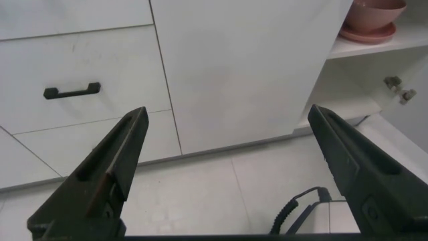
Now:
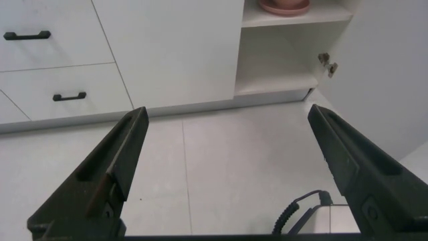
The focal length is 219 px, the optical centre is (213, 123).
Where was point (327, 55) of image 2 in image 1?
[397, 79]
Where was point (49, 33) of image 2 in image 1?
[99, 85]
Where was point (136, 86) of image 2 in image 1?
[191, 131]
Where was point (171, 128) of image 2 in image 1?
[221, 169]
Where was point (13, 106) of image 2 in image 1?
[41, 163]
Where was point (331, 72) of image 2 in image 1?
[405, 99]
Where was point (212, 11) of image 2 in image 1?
[302, 47]
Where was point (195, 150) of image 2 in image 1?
[255, 197]
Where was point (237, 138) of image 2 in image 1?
[297, 177]
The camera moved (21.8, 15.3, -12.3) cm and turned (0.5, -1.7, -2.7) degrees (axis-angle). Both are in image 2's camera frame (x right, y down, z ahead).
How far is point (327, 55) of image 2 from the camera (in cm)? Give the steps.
Match in image 1: (397, 79)
Lens distortion: small
With the camera's turn undone = (397, 79) rotated by (-0.5, 1.7, 2.7) degrees = (410, 89)
Shift in x = 410 - 327 = 83 px
Pixels from centre = 410 - 213 = 197 px
Depth = (focal length · move right - pixels from centre · move ahead) / shift = (219 · 21.8 - 197 · (-12.3)) / 83 = (4774.2 - (-2423.1)) / 83 = 7197.3 / 83 = 86.7 cm
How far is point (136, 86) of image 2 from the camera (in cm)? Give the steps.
Match in image 1: (191, 131)
Lens distortion: small
With the camera's turn undone = (191, 131) rotated by (-0.5, 1.7, 2.7) degrees = (197, 132)
Shift in x = 197 - 136 = 61 px
Pixels from centre = 197 - 213 = -16 px
Depth = (focal length · move right - pixels from centre · move ahead) / shift = (219 · 21.8 - (-16) · (-12.3)) / 61 = (4774.2 - 196.8) / 61 = 4577.4 / 61 = 75.0 cm
